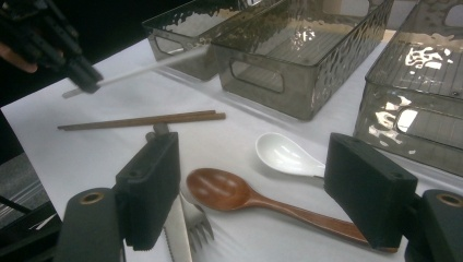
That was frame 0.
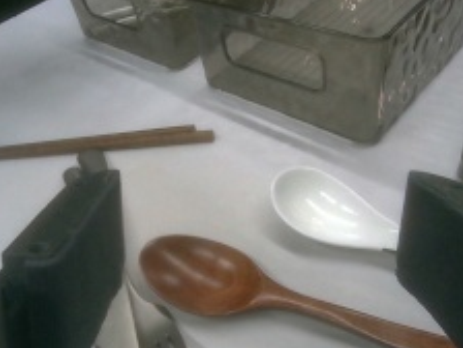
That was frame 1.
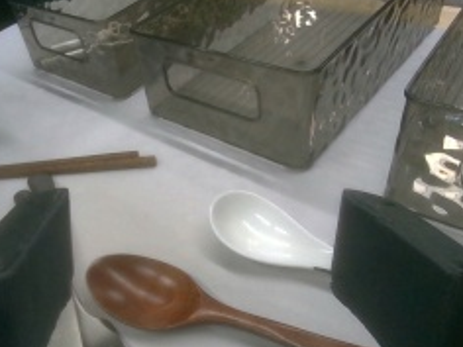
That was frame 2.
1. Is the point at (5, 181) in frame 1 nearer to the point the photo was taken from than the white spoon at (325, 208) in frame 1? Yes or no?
no
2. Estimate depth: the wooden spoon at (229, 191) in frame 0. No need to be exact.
approximately 219 mm
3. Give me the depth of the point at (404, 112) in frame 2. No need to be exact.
approximately 234 mm
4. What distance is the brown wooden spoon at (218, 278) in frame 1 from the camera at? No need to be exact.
approximately 218 mm
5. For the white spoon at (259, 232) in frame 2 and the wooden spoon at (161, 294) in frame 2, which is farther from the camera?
the white spoon
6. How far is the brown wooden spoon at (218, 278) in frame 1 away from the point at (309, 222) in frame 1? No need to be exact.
approximately 58 mm
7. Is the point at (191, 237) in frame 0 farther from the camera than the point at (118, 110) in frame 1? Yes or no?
no
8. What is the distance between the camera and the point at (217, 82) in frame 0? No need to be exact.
approximately 389 mm
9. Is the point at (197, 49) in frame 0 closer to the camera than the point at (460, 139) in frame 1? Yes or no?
no
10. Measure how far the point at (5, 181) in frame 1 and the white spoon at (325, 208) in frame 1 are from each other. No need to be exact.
approximately 230 mm
